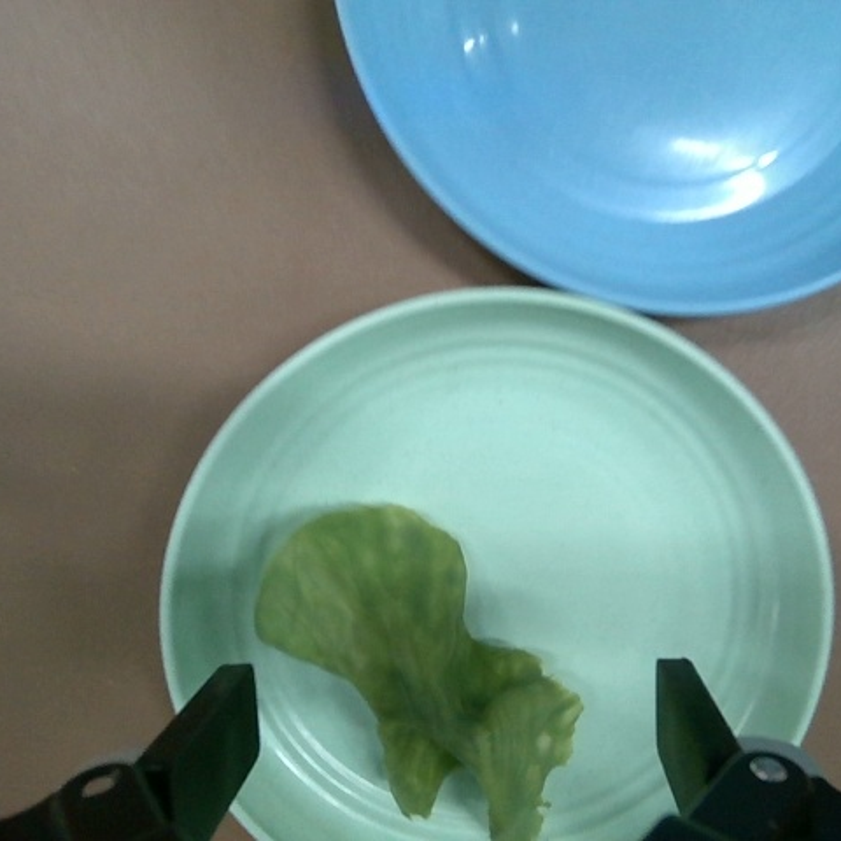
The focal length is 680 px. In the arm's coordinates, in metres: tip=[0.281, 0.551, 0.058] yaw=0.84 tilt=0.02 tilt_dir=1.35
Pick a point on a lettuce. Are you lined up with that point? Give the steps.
Lettuce: pixel (410, 666)
Going straight down, the gripper lands at: (465, 599)
Offset right in the image ~ -0.016 m
Offset up in the image ~ -0.016 m
Image right, in the arm's axes = (cos(yaw), sin(yaw)) = (cos(0.84), sin(0.84)) = (0.667, 0.745)
Image up, in the arm's axes = (-sin(yaw), cos(yaw)) = (-0.745, 0.667)
Move = offset right * image right + offset up * image up = -0.016 * (0.667, 0.745) + (-0.016) * (-0.745, 0.667) = (0.001, -0.023) m
New position = tip + move = (0.281, 0.551) + (0.001, -0.023) = (0.282, 0.528) m
Distance to move = sqrt(0.001**2 + (-0.023)**2) = 0.023 m
Lined up (within 0.02 m)? 0.023 >= 0.02, so no
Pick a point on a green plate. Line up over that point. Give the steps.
Green plate: pixel (642, 491)
Going straight down, the gripper lands at: (465, 599)
Offset right in the image ~ 0.056 m
Offset up in the image ~ 0.032 m
Image right, in the arm's axes = (cos(yaw), sin(yaw)) = (cos(0.84), sin(0.84)) = (0.667, 0.745)
Image up, in the arm's axes = (-sin(yaw), cos(yaw)) = (-0.745, 0.667)
Move = offset right * image right + offset up * image up = 0.056 * (0.667, 0.745) + 0.032 * (-0.745, 0.667) = (0.014, 0.063) m
New position = tip + move = (0.281, 0.551) + (0.014, 0.063) = (0.295, 0.614) m
Distance to move = sqrt(0.014**2 + 0.063**2) = 0.065 m
Already lined up (within 0.02 m)? 0.065 >= 0.02, so no
